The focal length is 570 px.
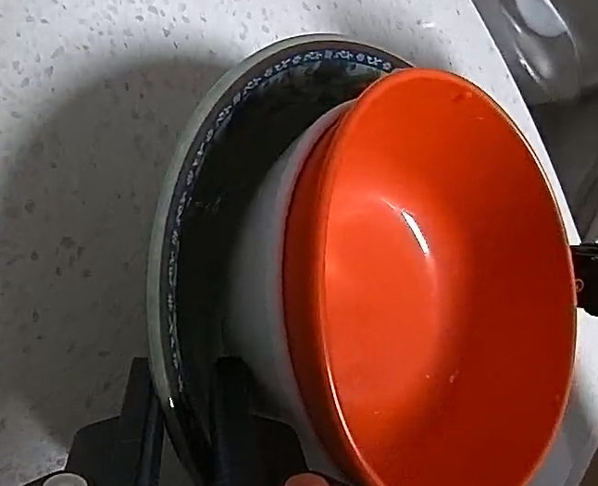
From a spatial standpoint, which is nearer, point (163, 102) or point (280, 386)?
point (280, 386)

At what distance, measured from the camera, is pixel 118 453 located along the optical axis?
0.084m

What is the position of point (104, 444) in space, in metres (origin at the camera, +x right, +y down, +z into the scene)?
(-0.032, 0.034, 0.086)

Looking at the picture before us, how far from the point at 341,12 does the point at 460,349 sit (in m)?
0.149

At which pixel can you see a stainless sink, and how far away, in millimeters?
(557, 8), 873 millimeters

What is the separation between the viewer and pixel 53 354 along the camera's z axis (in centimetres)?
13.4

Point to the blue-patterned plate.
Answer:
(194, 193)

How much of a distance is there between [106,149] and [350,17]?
5.35 inches

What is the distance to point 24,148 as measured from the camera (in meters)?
0.138

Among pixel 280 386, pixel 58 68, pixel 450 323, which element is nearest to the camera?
pixel 280 386

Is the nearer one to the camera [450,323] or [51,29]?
[51,29]

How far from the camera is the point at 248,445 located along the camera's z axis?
89 mm

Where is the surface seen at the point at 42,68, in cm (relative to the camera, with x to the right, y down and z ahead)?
(-7.3, -5.1, 14.4)

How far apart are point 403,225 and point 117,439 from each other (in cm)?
11.8

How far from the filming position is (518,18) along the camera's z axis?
858 mm

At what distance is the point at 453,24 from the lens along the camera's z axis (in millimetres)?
295

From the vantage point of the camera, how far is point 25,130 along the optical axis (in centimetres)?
13.9

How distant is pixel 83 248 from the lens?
144 mm

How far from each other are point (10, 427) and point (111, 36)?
120 mm
